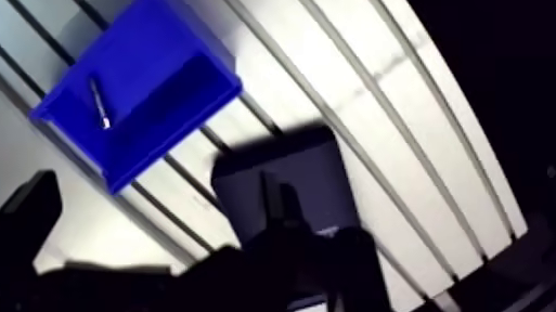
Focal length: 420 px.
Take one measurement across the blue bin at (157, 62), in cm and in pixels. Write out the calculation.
Physical span: about 10.0 cm
Opposite edges: (92, 45), (187, 134)
Span in pixels = sqrt((187 - 92)^2 + (134 - 45)^2) = 130 px
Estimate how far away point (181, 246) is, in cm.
46.5
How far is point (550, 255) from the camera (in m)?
1.059
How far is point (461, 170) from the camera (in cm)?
41.1
